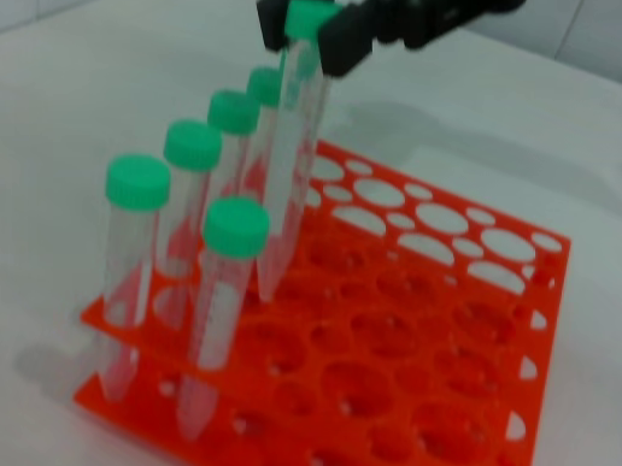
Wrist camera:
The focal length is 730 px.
**Checking: how far is the tube seen at (x=292, y=149) from the rack seen at (x=382, y=426)? Use a full sentence.**
Measured point to point, the tube seen at (x=292, y=149) and the rack seen at (x=382, y=426) are 0.115 metres apart.

**Measure the straight-line distance from pixel (x=585, y=446) to pixel (x=373, y=106). Use a full sentence.**
The straight-line distance between pixel (x=585, y=446) and pixel (x=373, y=106) is 0.344 metres.

**The rack seen at (x=382, y=426) is it farther from camera than the tube seen at (x=292, y=149)? Write 1 for yes and 0 for no.**
0

**what depth is pixel (x=197, y=355) at
Use a full sentence.**
Pixel (x=197, y=355) is at a depth of 0.259 metres.

**Give me the range from the camera to pixel (x=585, y=446). Use a full sentence.**
The camera sees pixel (x=585, y=446) at a depth of 0.357 metres.

**Okay, pixel (x=4, y=249) versus pixel (x=89, y=140): which one's closer to the camera? Use a full sentence.**
Of pixel (x=4, y=249) and pixel (x=89, y=140), the shallower in depth is pixel (x=4, y=249).

